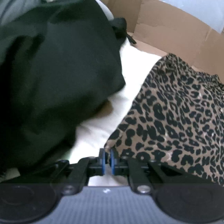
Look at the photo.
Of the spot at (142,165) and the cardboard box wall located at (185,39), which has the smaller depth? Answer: The spot at (142,165), it seems.
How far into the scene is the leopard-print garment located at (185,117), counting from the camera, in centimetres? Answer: About 22.5 cm.
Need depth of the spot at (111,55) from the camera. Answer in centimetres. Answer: I'd estimate 19.7 cm.
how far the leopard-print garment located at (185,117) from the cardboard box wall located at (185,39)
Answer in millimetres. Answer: Roughly 382 mm.
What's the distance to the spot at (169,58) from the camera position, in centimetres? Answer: 31.5 cm.
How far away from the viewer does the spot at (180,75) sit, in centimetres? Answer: The camera is 30.5 cm from the spot at (180,75).
